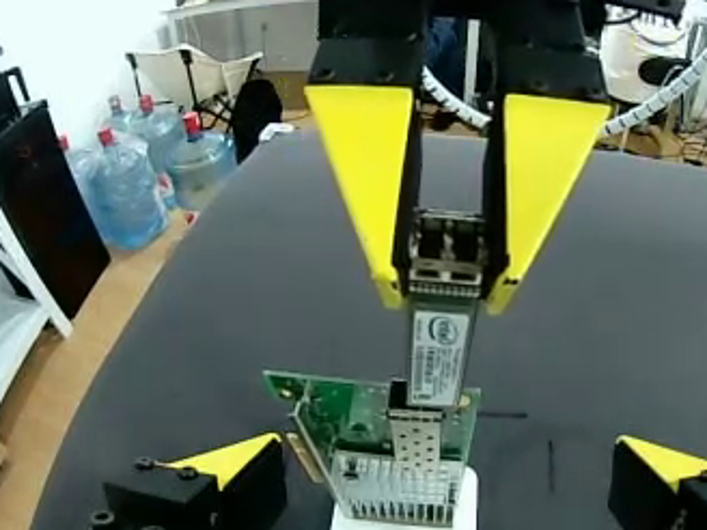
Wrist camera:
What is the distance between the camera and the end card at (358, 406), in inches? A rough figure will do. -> 5 in.
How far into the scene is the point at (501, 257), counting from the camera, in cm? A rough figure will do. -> 10 cm.
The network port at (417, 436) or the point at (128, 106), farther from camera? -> The point at (128, 106).
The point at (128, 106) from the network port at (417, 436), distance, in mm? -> 2499 mm.
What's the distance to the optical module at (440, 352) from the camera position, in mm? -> 109 mm.
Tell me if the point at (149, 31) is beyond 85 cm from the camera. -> Yes.
